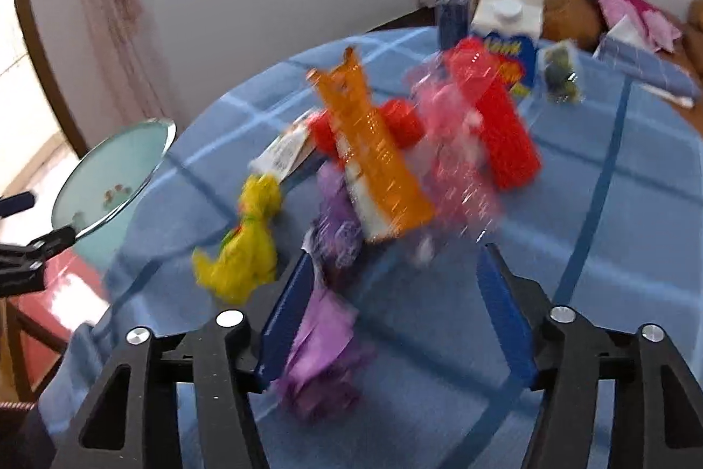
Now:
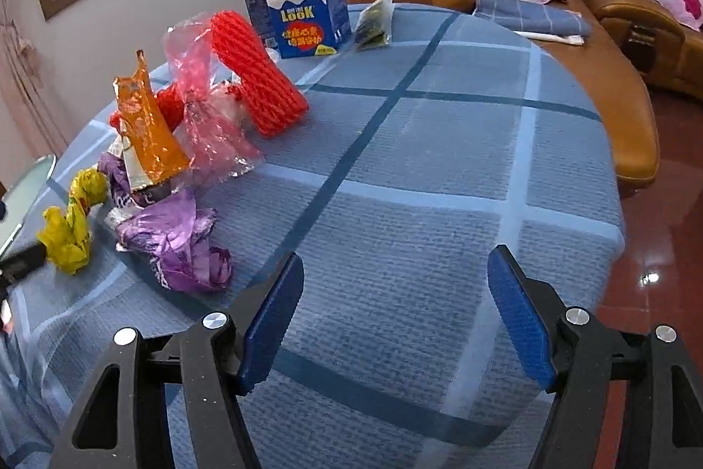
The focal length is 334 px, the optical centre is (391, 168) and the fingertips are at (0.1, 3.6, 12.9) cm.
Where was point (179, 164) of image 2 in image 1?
[424, 210]
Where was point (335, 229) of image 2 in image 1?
[590, 306]
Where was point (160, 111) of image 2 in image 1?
[390, 135]
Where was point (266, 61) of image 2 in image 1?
[513, 112]
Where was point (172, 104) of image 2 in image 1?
[403, 129]
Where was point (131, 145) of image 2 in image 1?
[361, 173]
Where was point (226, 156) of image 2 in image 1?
[480, 211]
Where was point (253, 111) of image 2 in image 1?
[494, 163]
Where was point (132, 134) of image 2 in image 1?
[357, 157]
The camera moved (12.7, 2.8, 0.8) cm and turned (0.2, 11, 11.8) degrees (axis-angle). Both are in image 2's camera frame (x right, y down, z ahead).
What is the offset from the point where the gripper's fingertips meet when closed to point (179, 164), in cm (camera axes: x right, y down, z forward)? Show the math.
In image 1: (424, 210)
Lens distortion: too large to triangulate
Depth by eye ≈ 18.7 cm
Right of the camera ≈ -14.0 cm
Down from the camera ≈ -0.3 cm
Offset = (right, down, depth) − fingertips = (-14.0, -0.3, 18.7) − (0.1, 3.6, 12.9) = (-14.1, -3.9, 5.8) cm
Between the fingers? no
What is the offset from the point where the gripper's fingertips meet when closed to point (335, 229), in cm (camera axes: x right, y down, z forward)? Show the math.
In image 1: (590, 306)
Lens distortion: too large to triangulate
Depth by eye ≈ 16.9 cm
Right of the camera = (x − centre x) × depth / focal length = (335 − 391) × 16.9 / 334 = -2.8 cm
Down from the camera = (y − centre y) × depth / focal length = (229 − 168) × 16.9 / 334 = 3.1 cm
Offset = (right, down, depth) − fingertips = (-2.8, 3.1, 16.9) − (0.1, 3.6, 12.9) = (-2.9, -0.5, 4.0) cm
Between the fingers? no
